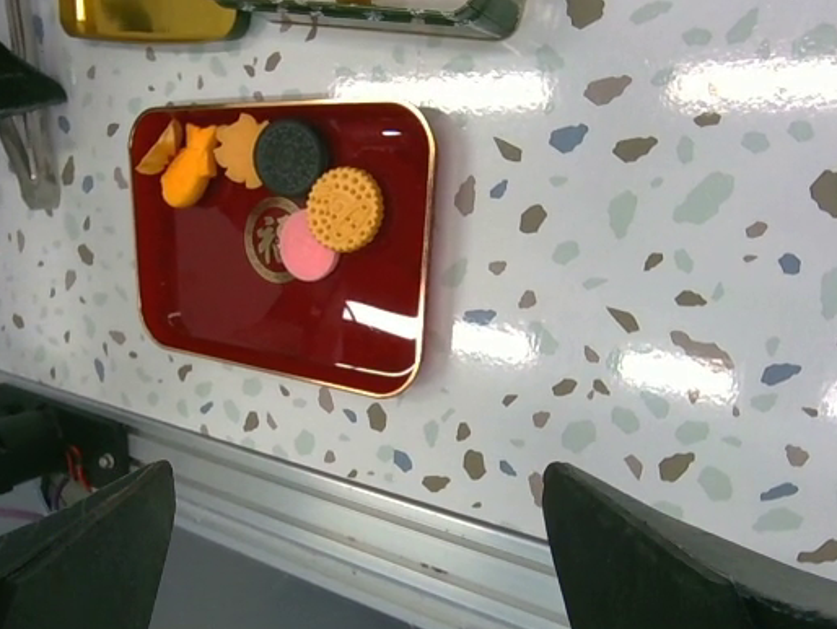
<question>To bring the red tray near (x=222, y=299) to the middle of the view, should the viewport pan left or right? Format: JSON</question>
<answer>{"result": "left"}</answer>
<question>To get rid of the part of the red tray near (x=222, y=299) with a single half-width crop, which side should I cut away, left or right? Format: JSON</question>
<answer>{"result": "left"}</answer>
